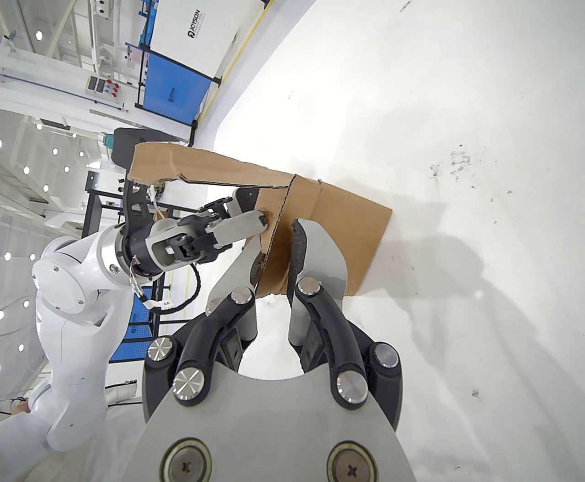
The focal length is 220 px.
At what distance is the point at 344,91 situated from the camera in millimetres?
233

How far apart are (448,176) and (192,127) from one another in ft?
15.382

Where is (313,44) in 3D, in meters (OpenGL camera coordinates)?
(0.050, 0.274, -0.290)

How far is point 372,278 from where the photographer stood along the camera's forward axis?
0.181 metres

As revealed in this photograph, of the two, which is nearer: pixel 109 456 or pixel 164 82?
pixel 109 456

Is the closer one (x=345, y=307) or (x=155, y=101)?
(x=345, y=307)

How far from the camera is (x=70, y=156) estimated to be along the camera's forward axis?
4267mm

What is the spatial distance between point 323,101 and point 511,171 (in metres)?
0.213

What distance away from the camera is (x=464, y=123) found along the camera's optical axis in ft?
0.445

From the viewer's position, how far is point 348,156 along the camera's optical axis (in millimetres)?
220

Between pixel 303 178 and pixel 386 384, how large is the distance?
0.105 metres

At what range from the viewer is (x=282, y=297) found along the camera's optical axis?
285 millimetres

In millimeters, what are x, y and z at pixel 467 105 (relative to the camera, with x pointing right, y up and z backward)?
(126, 91, -134)

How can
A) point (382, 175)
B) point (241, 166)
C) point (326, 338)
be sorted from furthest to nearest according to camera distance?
point (382, 175) → point (241, 166) → point (326, 338)

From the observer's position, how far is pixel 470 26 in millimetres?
132

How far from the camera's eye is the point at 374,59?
201 mm

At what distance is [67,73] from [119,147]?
15.773 feet

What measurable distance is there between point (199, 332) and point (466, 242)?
0.156m

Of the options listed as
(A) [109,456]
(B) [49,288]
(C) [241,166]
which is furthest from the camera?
(A) [109,456]

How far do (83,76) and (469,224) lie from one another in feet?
16.368

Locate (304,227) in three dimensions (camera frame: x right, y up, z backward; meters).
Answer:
(0.012, 0.006, -0.111)

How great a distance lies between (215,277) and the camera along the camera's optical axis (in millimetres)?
508

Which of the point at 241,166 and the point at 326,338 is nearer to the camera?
the point at 326,338
